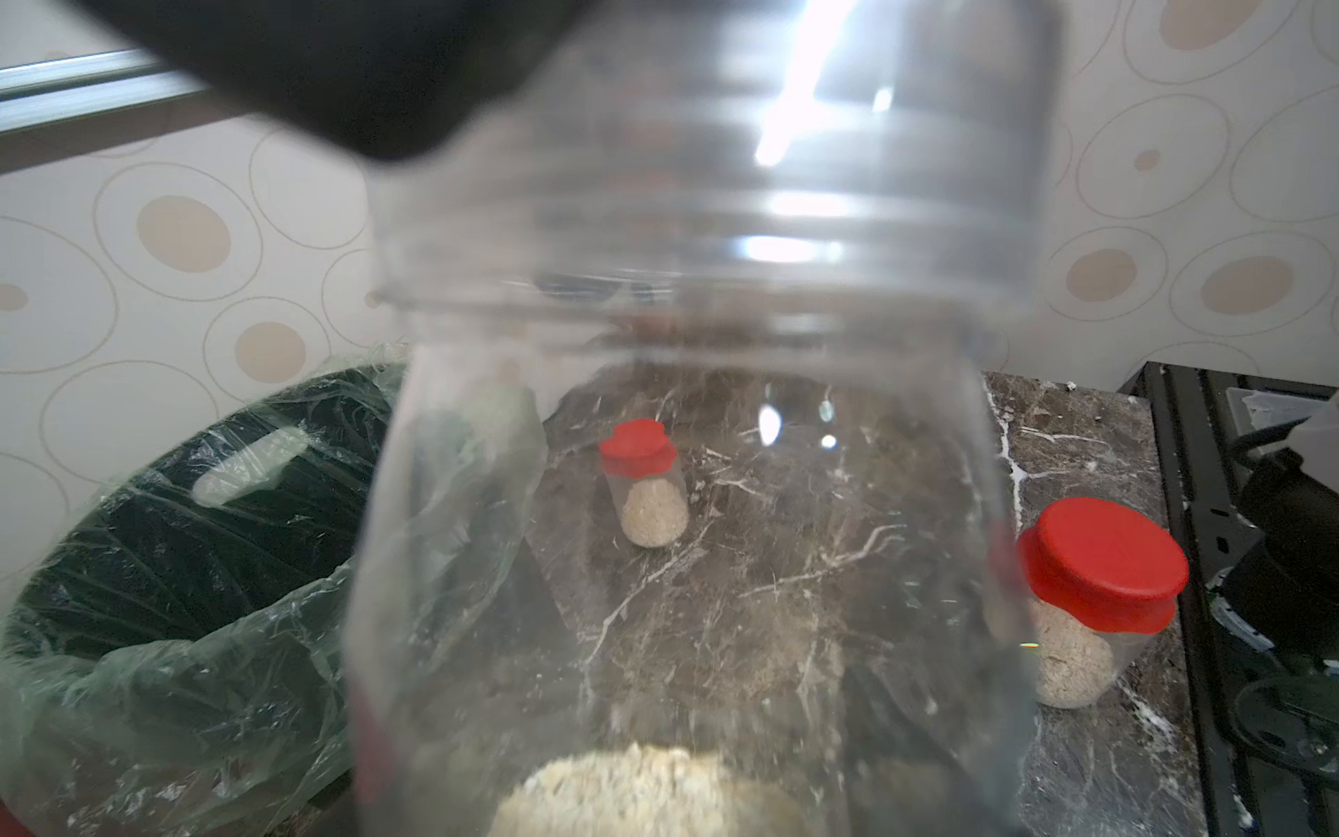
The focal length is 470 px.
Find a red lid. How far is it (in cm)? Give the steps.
Pixel: (1104, 565)
Endpoints: (1074, 615), (1135, 510)
Apparent span = √((1135 - 1074)² + (615 - 510)²) = 121 px
Real span ≈ 7.1 cm
Distance = focal length · real span / apparent span = 470 · 7.1 / 121 = 27.6 cm
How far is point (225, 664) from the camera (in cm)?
16.2
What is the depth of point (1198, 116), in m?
0.432
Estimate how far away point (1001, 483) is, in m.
0.461
